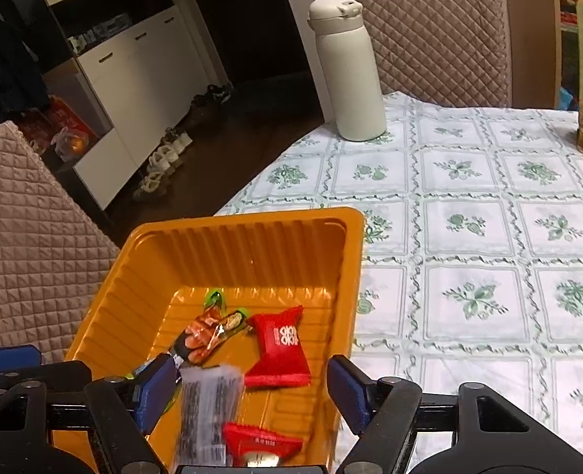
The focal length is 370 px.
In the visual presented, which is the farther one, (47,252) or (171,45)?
(171,45)

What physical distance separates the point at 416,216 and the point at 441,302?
10.3cm

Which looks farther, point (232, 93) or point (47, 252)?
point (232, 93)

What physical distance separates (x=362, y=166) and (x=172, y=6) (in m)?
2.750

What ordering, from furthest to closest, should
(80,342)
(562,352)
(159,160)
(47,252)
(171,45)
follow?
(171,45)
(159,160)
(47,252)
(80,342)
(562,352)

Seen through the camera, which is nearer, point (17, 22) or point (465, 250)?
point (465, 250)

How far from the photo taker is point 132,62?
2049 mm

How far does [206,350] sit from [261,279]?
8.1 centimetres

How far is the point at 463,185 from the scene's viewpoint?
1.215ft

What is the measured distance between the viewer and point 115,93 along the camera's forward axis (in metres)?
1.936

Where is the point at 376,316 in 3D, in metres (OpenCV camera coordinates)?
(0.067, 0.061, 0.287)

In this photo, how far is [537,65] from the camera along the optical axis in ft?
2.650

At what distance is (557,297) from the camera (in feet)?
0.822

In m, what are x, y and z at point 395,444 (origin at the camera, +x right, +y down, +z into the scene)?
(0.021, 0.040, 0.064)

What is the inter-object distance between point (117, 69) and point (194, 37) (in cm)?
95.3

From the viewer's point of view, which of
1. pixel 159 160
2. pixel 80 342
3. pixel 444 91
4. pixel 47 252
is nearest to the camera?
pixel 80 342

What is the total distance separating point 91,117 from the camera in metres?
1.841

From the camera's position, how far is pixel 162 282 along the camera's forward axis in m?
0.345

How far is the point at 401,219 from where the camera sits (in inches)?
14.11

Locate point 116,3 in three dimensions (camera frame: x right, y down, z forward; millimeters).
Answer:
(-1103, -1605, 1988)

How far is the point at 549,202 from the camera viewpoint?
32.3 centimetres

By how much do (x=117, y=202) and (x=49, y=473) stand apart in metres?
2.288

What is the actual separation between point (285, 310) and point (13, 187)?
675mm
